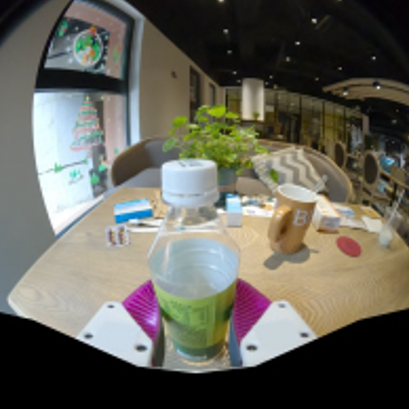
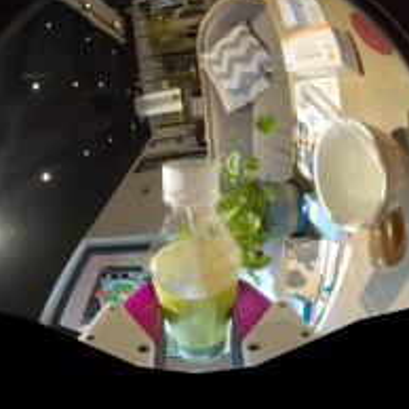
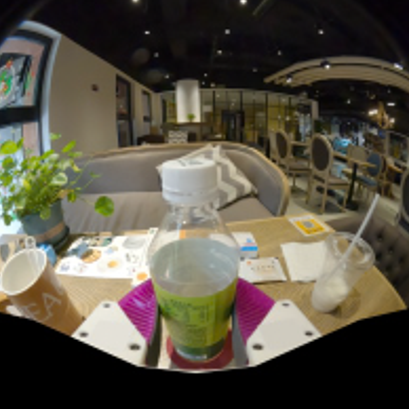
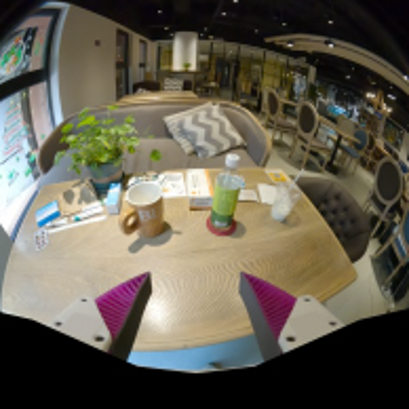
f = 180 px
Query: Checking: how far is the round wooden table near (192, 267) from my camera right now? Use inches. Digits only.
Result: 16.8
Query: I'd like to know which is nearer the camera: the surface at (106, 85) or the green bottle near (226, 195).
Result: green bottle near (226, 195)
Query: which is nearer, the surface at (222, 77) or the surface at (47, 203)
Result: surface at (47, 203)
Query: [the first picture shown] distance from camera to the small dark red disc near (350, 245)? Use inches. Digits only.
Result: 14.3
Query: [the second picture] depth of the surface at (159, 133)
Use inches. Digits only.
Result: 219.7
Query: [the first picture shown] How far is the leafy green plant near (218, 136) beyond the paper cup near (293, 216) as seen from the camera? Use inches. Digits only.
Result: 7.2
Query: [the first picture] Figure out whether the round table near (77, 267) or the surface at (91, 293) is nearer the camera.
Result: surface at (91, 293)
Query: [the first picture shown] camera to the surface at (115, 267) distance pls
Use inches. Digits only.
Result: 12.1
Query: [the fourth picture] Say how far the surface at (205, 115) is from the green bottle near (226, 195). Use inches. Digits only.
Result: 44.2
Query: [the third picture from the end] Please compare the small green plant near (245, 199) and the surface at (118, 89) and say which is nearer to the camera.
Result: small green plant near (245, 199)
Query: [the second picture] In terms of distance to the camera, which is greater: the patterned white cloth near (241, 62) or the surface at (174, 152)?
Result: surface at (174, 152)
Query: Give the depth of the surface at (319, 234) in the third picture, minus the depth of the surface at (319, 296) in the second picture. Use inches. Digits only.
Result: 4.2
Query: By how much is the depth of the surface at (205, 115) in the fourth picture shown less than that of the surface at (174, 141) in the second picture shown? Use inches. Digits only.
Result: 156.8
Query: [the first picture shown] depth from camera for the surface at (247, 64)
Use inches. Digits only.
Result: 148.4
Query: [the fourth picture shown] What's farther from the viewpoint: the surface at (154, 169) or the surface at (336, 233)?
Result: surface at (154, 169)
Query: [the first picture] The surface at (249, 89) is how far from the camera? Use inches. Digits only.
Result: 171.0
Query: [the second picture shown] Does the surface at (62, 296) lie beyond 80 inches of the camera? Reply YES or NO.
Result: NO
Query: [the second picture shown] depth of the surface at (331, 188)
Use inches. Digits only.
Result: 5.4
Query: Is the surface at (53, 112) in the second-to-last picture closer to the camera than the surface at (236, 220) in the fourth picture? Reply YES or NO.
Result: NO
